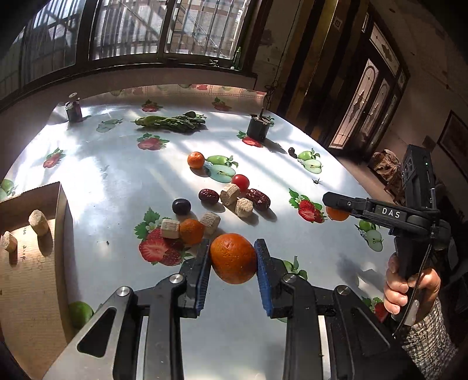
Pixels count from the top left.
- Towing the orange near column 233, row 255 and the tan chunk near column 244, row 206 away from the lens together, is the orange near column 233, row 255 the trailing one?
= yes
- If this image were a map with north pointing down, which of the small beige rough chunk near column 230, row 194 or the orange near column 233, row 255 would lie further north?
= the orange
